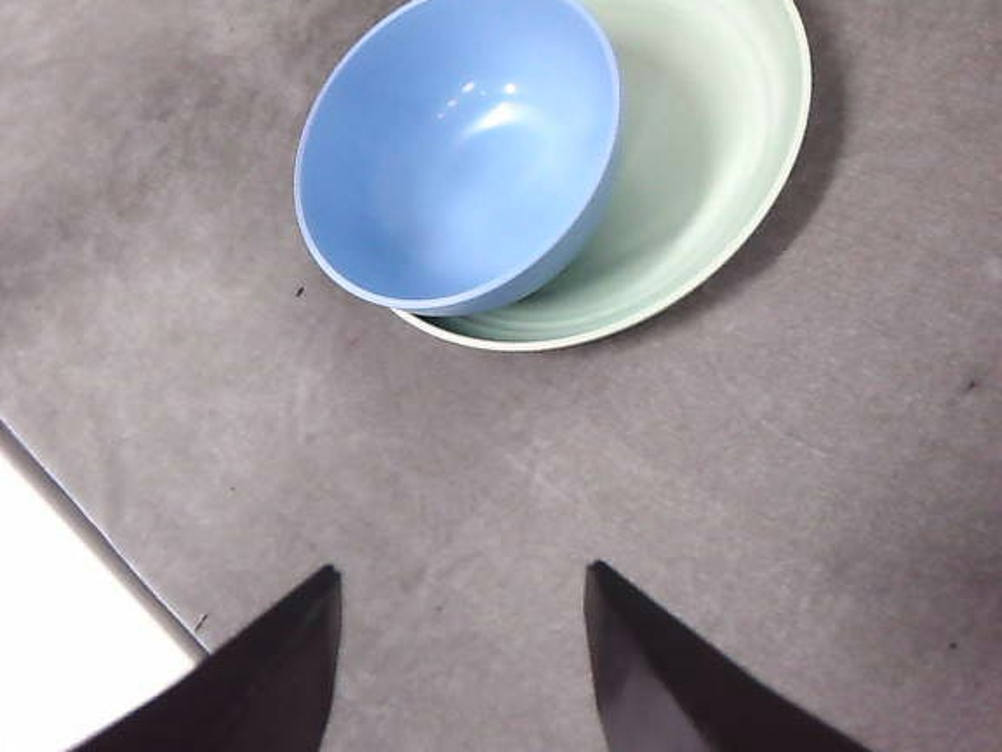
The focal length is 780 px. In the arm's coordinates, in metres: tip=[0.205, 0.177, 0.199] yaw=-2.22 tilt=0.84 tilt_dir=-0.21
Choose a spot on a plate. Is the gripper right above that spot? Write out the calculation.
Plate: pixel (707, 161)
Going straight down, the gripper lands at: (671, 654)
Offset right in the picture ≈ 0.033 m
Offset up in the picture ≈ 0.182 m
Picture right, in the arm's axes = (cos(yaw), sin(yaw)) = (cos(-2.22), sin(-2.22)) = (-0.605, -0.797)
Picture up, in the arm's axes = (-sin(yaw), cos(yaw)) = (0.797, -0.605)
Move = offset right × picture right + offset up × picture up = 0.033 × (-0.605, -0.797) + 0.182 × (0.797, -0.605) = (0.125, -0.136) m
New position = tip + move = (0.205, 0.177) + (0.125, -0.136) = (0.330, 0.041) m
Distance to move = √(0.125² + (-0.136)²) = 0.185 m
Lined up (within 0.02 m)? 0.185 ≥ 0.02, so no
